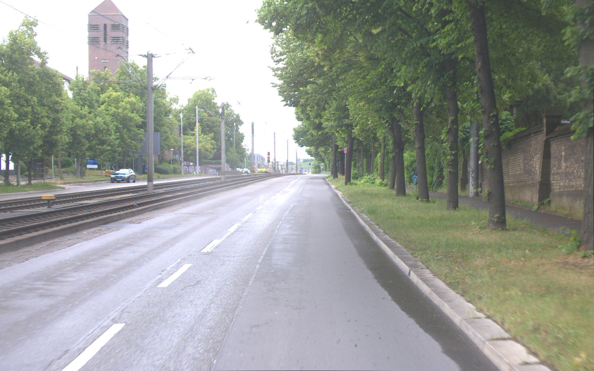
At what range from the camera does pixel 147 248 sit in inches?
737

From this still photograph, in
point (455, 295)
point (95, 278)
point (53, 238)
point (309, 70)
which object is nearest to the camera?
point (455, 295)

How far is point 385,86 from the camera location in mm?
37562

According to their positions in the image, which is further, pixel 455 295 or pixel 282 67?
pixel 282 67

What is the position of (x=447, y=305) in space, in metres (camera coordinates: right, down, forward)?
(1.61, 1.31, 11.23)

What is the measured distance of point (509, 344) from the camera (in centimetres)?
844

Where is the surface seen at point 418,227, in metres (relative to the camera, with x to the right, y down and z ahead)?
(2.61, 0.96, 22.44)

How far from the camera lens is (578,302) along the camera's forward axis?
10254 mm

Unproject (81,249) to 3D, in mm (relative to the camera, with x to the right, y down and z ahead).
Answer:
(-3716, 1179, 18485)

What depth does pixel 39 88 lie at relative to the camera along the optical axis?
241ft

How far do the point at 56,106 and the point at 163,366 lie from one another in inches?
2664

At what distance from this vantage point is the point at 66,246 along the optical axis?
19162 mm

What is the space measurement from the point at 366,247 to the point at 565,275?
24.9 feet

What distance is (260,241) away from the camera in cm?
2109

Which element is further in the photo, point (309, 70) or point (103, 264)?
point (309, 70)

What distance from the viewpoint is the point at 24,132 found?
7134 cm

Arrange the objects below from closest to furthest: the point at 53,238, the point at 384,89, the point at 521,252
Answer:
the point at 521,252, the point at 53,238, the point at 384,89

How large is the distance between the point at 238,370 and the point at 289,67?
120 ft

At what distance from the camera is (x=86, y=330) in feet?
32.5

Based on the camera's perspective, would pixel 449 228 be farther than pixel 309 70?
No

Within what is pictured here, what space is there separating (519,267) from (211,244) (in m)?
7.67

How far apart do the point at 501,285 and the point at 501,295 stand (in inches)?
32.7

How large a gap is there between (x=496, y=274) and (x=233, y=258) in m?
5.57
